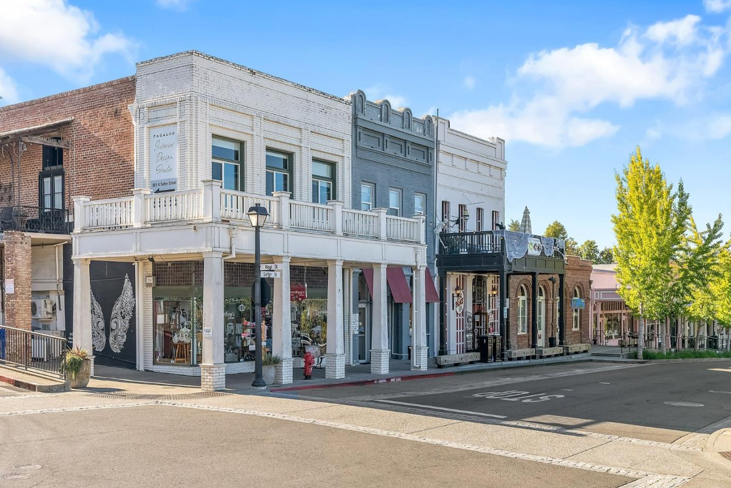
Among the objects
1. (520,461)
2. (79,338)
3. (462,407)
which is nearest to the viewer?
(520,461)

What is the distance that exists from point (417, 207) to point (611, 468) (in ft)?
67.5

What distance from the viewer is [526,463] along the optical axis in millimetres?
10564

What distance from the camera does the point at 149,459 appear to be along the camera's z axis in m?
10.0

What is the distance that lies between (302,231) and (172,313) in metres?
4.63

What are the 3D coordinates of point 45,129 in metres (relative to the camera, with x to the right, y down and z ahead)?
(-10.00, -3.59, 23.58)

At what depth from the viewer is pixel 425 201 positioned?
101ft

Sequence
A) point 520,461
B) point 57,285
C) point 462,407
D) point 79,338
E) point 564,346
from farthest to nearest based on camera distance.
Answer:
point 564,346 > point 57,285 > point 79,338 > point 462,407 > point 520,461

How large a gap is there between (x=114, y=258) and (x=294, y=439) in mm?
10665

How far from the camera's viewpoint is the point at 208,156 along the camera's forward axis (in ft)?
69.8

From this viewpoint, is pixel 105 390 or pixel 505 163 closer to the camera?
pixel 105 390

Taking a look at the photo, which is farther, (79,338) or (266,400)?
(79,338)

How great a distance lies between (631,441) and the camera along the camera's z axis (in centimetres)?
1258

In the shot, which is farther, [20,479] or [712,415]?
[712,415]

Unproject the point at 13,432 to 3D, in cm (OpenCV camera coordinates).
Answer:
(-544, 291, 1166)

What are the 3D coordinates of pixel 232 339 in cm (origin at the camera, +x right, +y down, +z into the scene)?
(-394, 283, 2237)

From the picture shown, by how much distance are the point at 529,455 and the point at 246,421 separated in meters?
5.05

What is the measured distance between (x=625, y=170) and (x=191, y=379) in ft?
80.4

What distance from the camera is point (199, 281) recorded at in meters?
21.5

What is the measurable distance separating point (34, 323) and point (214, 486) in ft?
56.8

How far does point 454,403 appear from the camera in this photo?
55.6ft

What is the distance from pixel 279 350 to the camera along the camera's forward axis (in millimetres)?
19484

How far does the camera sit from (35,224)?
23.6m
